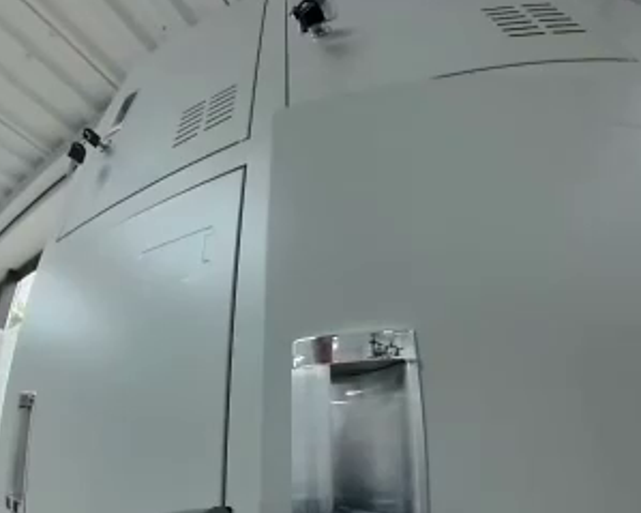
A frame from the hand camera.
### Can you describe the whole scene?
The camera looks up at a large pale grey cabinet or machine with several panels and slotted vents. A shiny metallic fitting with a recess is on the front, and small black fittings stick out near the top. A white ribbed ceiling is visible in the upper left.

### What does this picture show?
It shows a tall, light grey panelled cabinet or machine seen from below, with vents and a shiny recessed metallic fitting.

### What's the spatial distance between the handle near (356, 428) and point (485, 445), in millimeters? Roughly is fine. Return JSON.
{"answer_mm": 53}

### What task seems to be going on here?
No clear task can be seen, though the camera is facing the panels of a large cabinet or machine.

